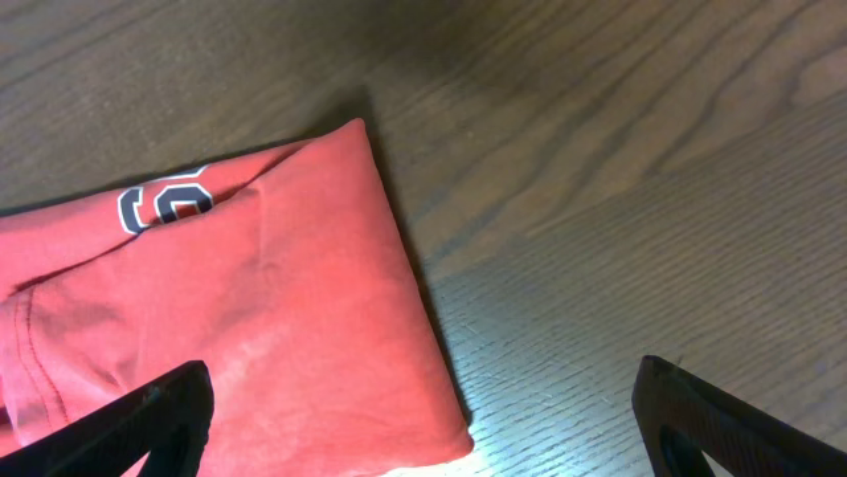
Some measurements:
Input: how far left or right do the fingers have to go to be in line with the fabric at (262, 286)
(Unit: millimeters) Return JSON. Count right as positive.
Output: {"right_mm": -73}
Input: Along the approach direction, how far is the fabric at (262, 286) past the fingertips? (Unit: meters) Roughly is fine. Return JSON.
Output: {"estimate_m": 0.10}
